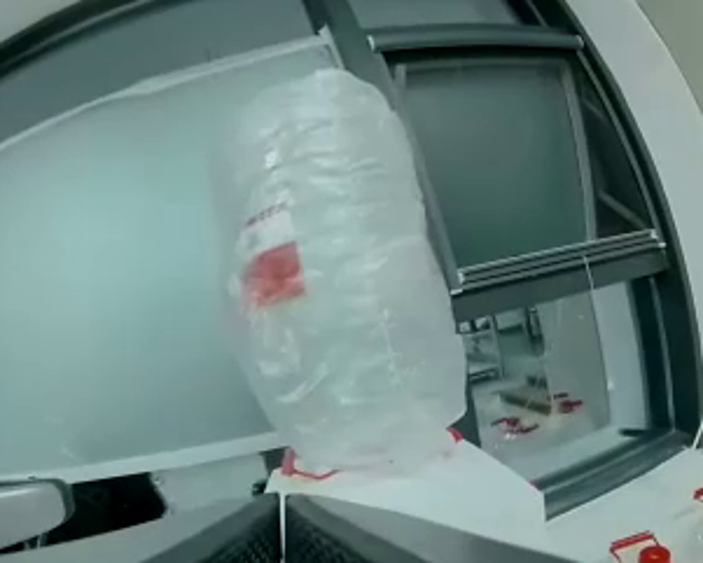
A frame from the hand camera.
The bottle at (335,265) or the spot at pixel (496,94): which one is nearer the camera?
The bottle at (335,265).
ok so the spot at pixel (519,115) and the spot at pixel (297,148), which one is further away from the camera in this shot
The spot at pixel (519,115).
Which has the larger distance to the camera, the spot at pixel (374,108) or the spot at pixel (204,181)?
The spot at pixel (204,181).
